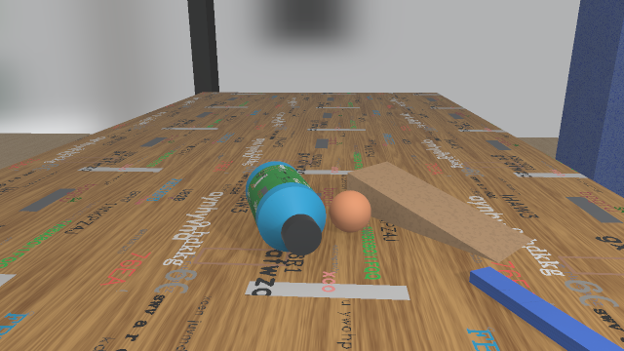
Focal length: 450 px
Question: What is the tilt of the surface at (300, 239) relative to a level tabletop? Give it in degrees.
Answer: 90

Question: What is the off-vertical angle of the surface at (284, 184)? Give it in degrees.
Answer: 82

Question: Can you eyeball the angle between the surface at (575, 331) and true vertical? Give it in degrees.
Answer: 90

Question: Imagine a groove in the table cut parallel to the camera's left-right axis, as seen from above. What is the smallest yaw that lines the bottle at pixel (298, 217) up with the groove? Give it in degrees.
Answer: 75

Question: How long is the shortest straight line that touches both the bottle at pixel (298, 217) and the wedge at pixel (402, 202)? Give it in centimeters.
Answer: 5.0

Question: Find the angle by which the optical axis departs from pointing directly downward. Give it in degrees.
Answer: 73

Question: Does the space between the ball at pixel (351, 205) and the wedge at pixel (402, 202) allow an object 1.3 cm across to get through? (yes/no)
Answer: Yes

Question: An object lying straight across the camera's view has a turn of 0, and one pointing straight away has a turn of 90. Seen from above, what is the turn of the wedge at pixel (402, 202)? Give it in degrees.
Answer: 48

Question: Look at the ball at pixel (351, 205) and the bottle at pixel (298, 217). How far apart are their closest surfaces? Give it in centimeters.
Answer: 1.3

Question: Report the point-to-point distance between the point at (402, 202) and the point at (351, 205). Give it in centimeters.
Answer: 6.0

